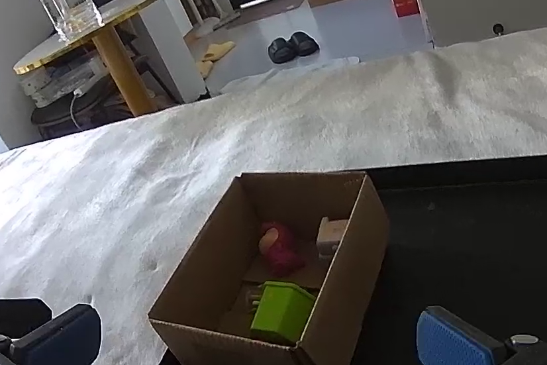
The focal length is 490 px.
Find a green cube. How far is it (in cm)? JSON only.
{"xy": [285, 305], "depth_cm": 42.7}
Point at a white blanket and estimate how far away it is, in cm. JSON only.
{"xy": [95, 215], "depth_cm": 86.2}
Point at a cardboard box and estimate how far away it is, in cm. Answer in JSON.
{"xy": [201, 334], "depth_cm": 38.7}
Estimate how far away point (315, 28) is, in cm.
268.7
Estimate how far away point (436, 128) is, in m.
0.67
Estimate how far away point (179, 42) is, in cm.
227.9
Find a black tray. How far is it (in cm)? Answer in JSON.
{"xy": [499, 242], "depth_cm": 45.2}
